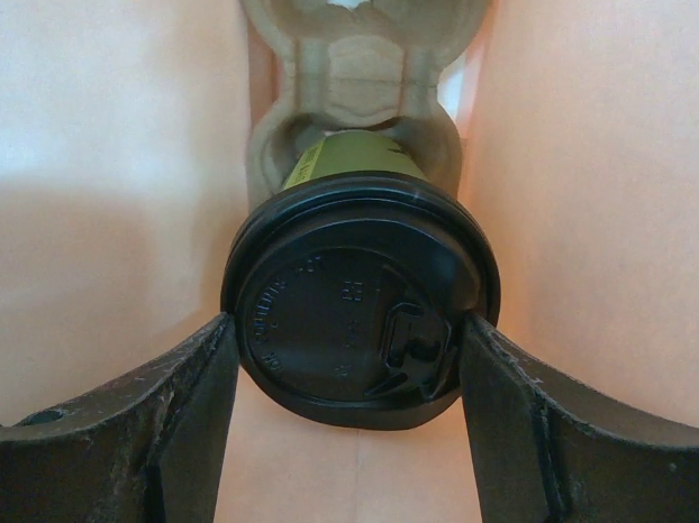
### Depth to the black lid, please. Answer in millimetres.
133 millimeters

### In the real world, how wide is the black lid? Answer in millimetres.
81 millimeters

